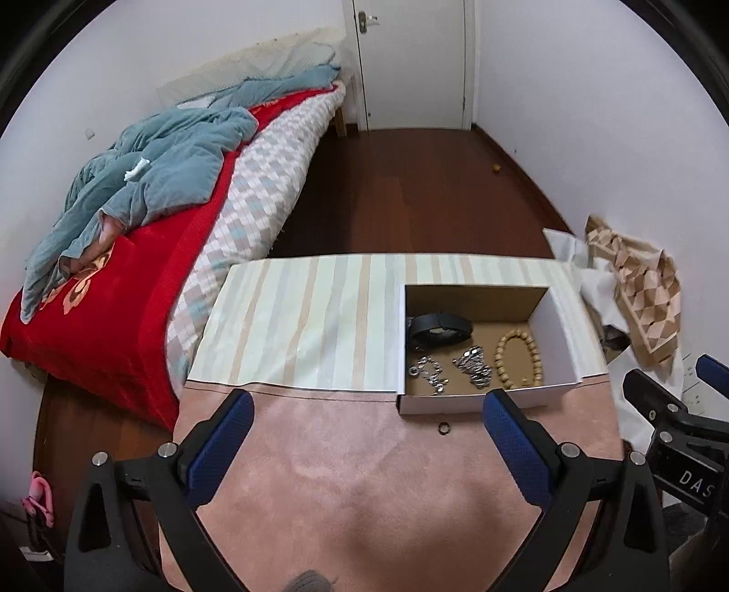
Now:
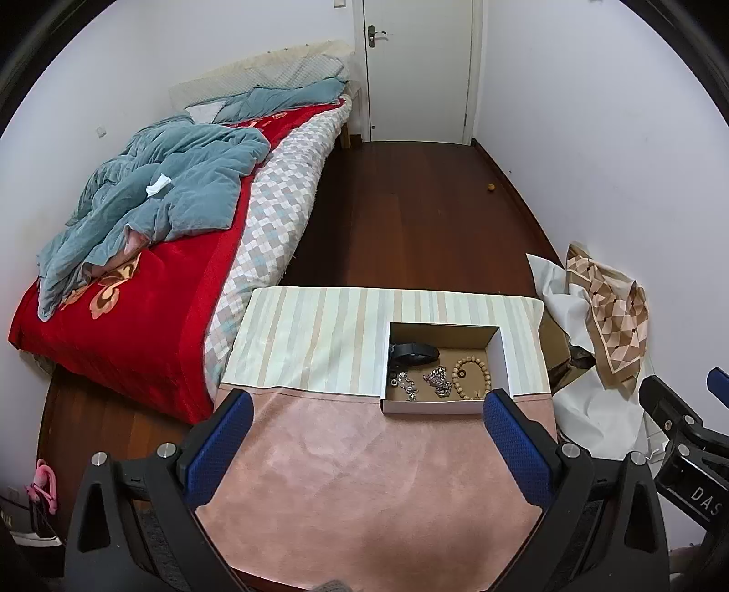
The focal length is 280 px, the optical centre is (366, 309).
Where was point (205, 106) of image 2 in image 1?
[195, 102]
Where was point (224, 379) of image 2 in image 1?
[191, 375]
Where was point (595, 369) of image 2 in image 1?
[630, 350]
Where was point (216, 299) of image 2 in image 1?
[184, 278]
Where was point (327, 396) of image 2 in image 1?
[320, 394]
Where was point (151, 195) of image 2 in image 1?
[128, 178]
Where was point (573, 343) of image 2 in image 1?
[604, 321]
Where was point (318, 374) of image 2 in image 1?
[307, 364]
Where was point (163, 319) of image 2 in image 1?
[125, 305]
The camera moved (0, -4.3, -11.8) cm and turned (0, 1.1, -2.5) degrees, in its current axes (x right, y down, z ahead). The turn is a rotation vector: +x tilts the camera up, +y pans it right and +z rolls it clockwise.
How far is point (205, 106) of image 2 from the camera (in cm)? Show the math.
In image 1: (195, 102)
Lens distortion: too large to triangulate
Depth ≈ 141.0 cm
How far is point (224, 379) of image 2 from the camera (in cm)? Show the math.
In image 1: (191, 375)
Lens distortion: too large to triangulate
Depth ≈ 42.4 cm
